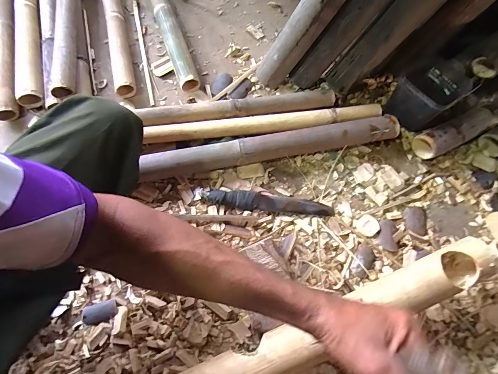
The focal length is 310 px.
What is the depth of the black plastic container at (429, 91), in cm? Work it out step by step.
Edge pixels: (395, 117), (463, 65)
Real span: about 19.5 cm
Apparent span = sqrt((463 - 395)^2 + (117 - 65)^2) = 86 px
Depth = focal length * real span / apparent span = 310 * 19.5 / 86 = 70.3 cm
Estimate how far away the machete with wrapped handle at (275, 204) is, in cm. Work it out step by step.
Edge pixels: (201, 196), (333, 209)
Real span: about 27.6 cm
Apparent span = sqrt((333 - 201)^2 + (209 - 196)^2) = 133 px
Depth = focal length * real span / apparent span = 310 * 27.6 / 133 = 64.3 cm
